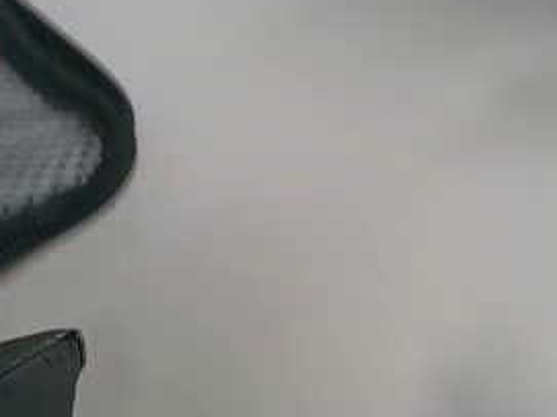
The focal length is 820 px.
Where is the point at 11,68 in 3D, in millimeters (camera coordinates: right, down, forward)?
(-66, -34, 203)

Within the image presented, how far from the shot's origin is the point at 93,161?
7.16 inches

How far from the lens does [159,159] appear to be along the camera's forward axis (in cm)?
18.1

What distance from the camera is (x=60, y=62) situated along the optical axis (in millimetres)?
201

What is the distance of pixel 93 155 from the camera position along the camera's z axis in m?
0.183

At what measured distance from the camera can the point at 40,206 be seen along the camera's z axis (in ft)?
0.564

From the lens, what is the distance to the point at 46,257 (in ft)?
0.527

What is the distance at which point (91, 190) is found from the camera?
6.92 inches

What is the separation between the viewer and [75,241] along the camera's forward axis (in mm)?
164

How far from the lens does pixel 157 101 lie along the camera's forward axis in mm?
193
